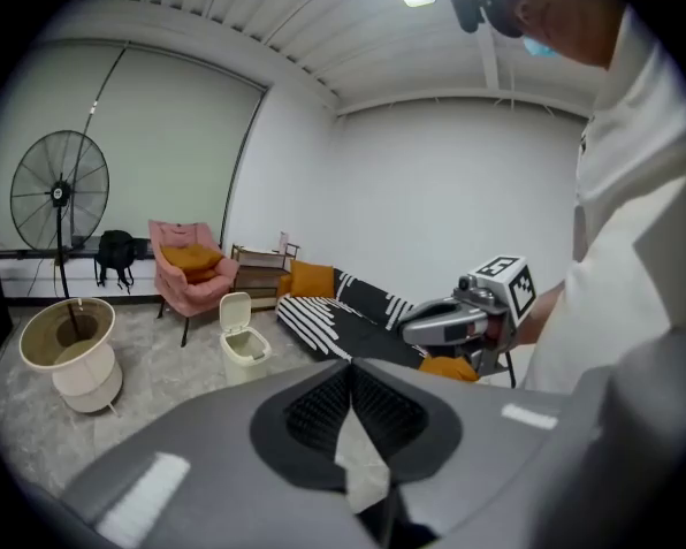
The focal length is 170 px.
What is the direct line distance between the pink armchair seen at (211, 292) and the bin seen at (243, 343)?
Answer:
~0.6 metres
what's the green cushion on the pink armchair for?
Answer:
No green one, it's mustard/orange.
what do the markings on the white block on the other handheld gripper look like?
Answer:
They're black and white square patterns, like fiducial tags.
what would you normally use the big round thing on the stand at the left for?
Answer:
It's a fan, used to blow air around and cool the room.
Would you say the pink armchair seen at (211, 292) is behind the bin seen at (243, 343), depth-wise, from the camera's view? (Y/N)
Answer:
Y
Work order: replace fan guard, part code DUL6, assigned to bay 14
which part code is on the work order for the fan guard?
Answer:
The part code is DUL6.
